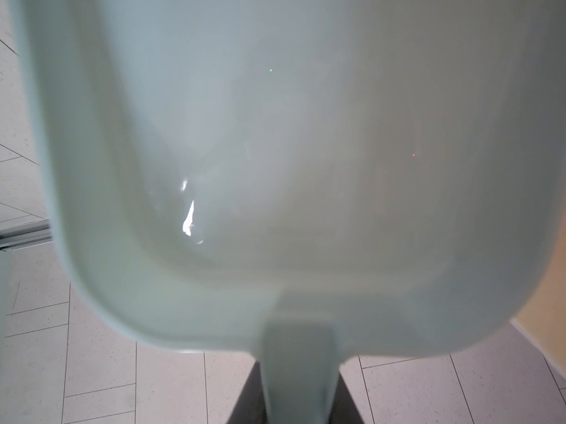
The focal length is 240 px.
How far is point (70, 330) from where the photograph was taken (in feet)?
1.458

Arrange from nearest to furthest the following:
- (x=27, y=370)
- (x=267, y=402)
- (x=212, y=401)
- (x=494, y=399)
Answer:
1. (x=267, y=402)
2. (x=494, y=399)
3. (x=212, y=401)
4. (x=27, y=370)

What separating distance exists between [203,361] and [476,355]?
0.424 m

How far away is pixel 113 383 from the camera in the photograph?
1.331ft

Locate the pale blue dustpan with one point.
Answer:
[294,165]

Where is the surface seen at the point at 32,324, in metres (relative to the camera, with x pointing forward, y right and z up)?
(0.456, -0.470, -0.198)

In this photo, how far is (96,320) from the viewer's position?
445mm

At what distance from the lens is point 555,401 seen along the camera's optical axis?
0.285 metres

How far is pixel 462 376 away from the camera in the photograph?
31.4cm

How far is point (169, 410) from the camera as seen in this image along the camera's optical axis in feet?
1.248

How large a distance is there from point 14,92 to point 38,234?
30.9cm

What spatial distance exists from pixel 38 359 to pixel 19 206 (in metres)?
0.259

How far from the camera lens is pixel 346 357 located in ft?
0.292

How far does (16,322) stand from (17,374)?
8.7 cm

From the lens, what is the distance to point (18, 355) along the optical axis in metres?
0.441

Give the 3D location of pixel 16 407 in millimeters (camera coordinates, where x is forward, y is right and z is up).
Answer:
(415, -466, -319)

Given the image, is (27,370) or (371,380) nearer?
(371,380)

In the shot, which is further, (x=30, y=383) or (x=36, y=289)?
(x=36, y=289)
